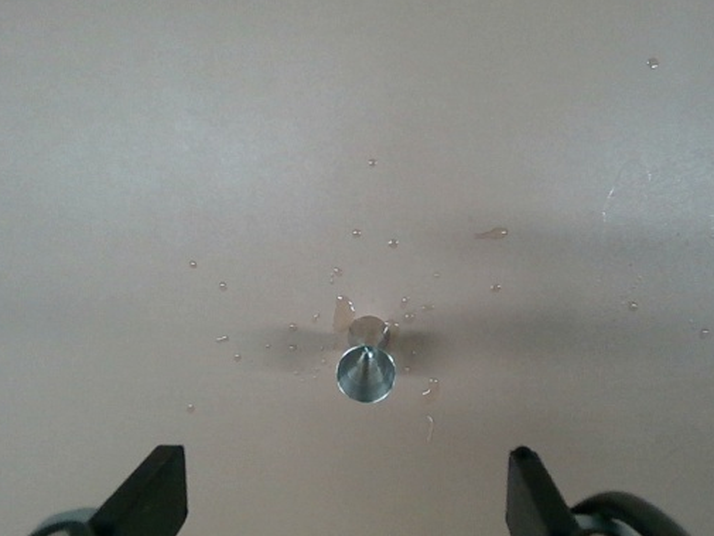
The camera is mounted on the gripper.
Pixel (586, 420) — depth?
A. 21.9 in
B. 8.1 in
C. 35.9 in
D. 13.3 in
A
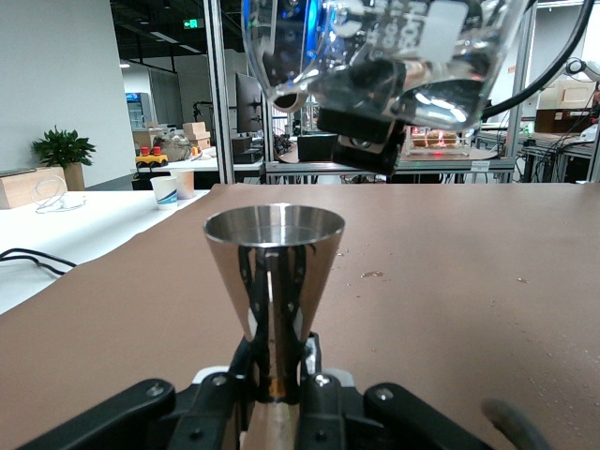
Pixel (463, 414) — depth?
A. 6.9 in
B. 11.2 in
B
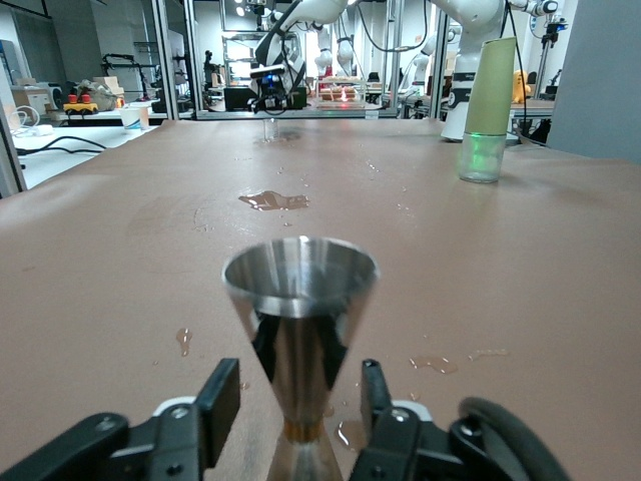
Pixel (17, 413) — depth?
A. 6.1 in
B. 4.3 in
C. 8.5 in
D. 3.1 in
C
